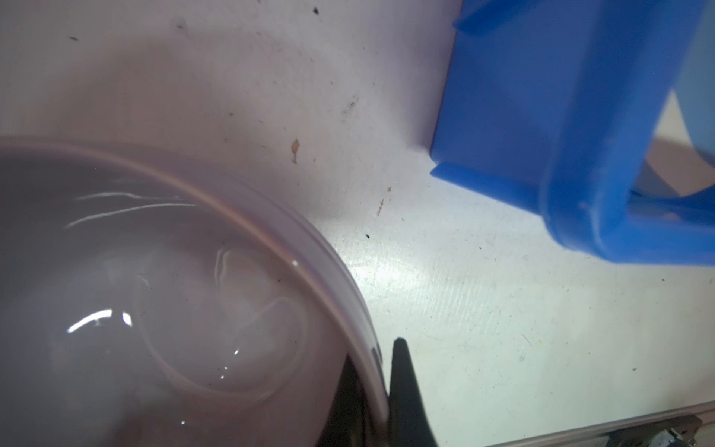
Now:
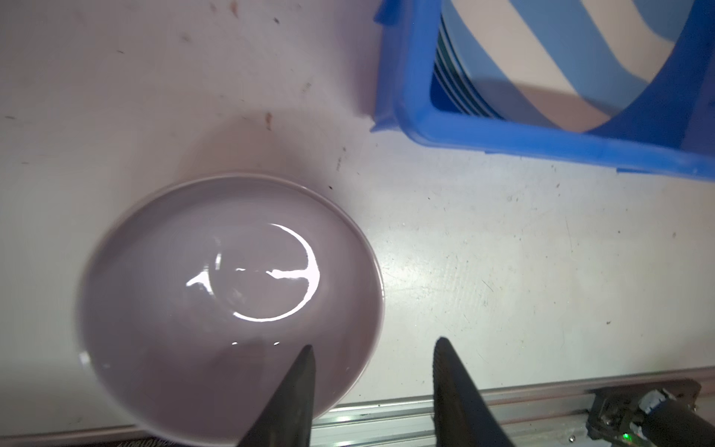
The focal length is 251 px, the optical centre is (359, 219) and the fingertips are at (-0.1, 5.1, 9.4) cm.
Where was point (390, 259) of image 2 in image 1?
[428, 317]
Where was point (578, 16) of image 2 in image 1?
out of view
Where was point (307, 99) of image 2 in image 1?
[348, 123]
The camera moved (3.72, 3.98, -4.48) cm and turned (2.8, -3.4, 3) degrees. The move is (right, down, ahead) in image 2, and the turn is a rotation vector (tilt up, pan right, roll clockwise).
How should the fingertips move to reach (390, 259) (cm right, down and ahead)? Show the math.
In image 1: (428, 317)
Lens distortion: small
With the camera's turn undone = (428, 317) rotated by (-2.8, 3.4, -3) degrees = (452, 329)
Shift in y = 329 − 259 = 70 px
Pixels from centre = 329 − 219 = 110 px
Depth = (focal length × move down − pixels from centre × move ahead) ÷ shift = (251 × 3.98 − 110 × (-4.48)) ÷ 70 = (998.98 − (-492.8)) ÷ 70 = 1491.78 ÷ 70 = 21.3 cm
Right of the camera ≈ 2.6 cm
Down from the camera ≈ 3.2 cm
From the fingertips = (right, down, depth) − fingertips = (2.6, 3.2, 21.3) − (-0.1, 5.1, 9.4) = (2.7, -1.9, 11.9) cm
Would closing now pinch that exact spot? no
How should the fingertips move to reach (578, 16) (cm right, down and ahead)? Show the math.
In image 1: out of view, so can't triangulate
Estimated depth ≈ 16.1 cm
Right of the camera ≈ 14.1 cm
Down from the camera ≈ -12.2 cm
From the fingertips = (right, down, depth) − fingertips = (14.1, -12.2, 16.1) − (-0.1, 5.1, 9.4) = (14.2, -17.3, 6.7) cm
Would closing now pinch that exact spot? no
